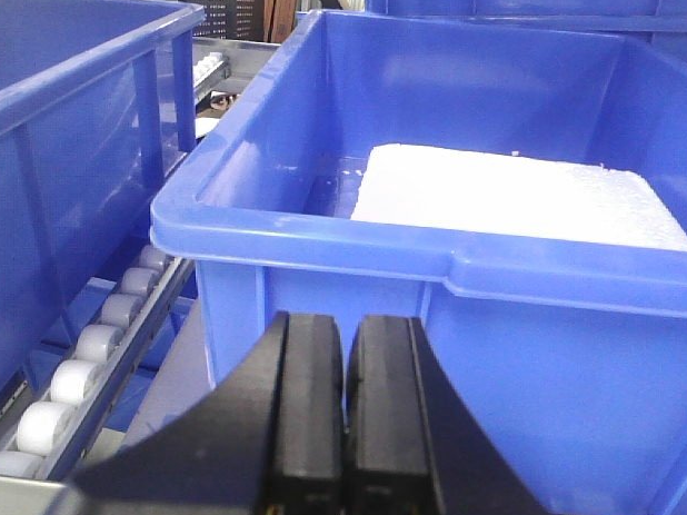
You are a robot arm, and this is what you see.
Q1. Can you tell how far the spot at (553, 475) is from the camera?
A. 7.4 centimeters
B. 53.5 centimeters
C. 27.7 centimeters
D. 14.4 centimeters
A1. C. 27.7 centimeters

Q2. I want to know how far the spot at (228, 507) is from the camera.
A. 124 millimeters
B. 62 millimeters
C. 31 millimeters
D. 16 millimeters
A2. B. 62 millimeters

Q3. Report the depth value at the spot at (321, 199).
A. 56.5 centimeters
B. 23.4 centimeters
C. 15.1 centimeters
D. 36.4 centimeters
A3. A. 56.5 centimeters

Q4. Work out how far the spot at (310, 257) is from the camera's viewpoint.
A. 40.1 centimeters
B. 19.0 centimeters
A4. B. 19.0 centimeters

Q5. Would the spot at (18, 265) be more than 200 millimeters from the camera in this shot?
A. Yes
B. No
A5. A. Yes

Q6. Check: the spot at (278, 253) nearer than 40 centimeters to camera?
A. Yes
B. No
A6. A. Yes

